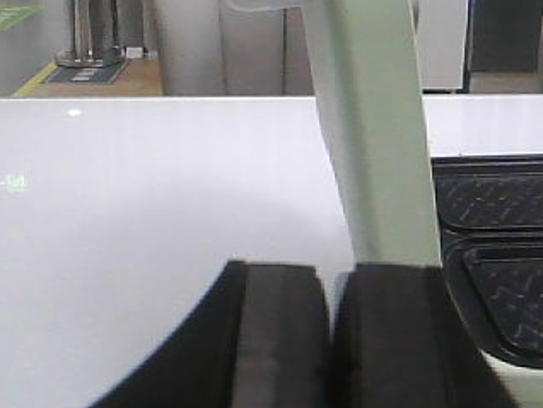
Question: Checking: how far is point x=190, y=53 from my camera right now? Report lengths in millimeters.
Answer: 1556 millimeters

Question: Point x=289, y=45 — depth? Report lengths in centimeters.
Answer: 163.3 centimeters

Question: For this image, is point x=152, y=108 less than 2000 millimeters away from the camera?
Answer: yes

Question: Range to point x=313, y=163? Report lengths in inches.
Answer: 29.3 inches

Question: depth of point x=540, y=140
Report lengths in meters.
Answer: 0.783 meters

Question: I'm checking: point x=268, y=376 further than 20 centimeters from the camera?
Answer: no

